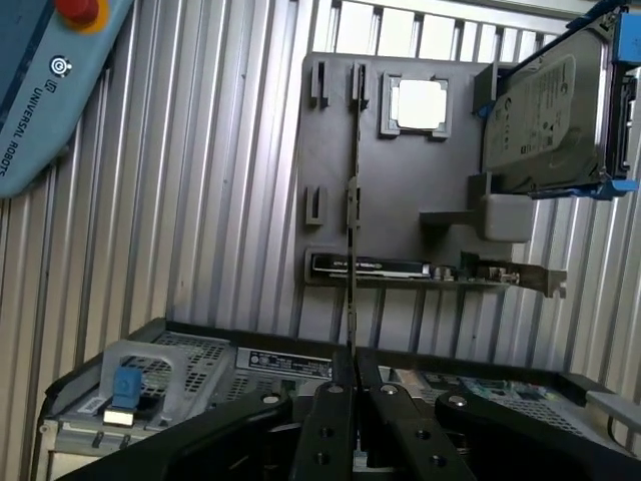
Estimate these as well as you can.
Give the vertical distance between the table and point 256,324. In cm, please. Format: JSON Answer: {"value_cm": 0}
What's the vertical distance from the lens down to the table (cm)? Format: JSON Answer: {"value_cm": 38}
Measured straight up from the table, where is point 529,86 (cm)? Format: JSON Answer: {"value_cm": 8}
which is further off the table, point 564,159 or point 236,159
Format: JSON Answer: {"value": "point 564,159"}
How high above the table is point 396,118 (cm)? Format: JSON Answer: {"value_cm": 2}
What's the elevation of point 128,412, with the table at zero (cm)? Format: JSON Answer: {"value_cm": 16}
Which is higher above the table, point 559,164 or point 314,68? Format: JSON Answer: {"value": "point 559,164"}
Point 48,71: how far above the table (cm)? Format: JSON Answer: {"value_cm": 4}
